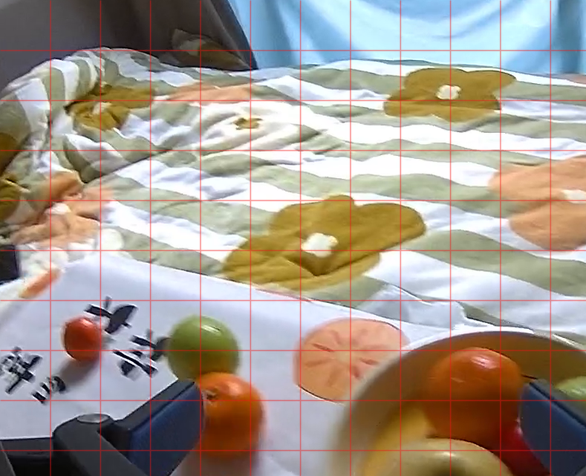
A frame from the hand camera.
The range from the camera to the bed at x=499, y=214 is 79.8 cm.
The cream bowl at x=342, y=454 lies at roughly 30.6 cm from the camera.
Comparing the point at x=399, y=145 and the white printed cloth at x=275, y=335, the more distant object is the point at x=399, y=145.
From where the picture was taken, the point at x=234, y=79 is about 145.9 cm away.
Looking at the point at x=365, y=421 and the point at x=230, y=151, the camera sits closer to the point at x=365, y=421.
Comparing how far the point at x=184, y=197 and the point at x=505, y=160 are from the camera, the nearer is the point at x=505, y=160.
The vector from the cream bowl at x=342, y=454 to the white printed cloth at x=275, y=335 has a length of 14.6 cm.
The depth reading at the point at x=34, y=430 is 39.7 cm.
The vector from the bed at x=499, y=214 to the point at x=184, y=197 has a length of 59.0 cm.
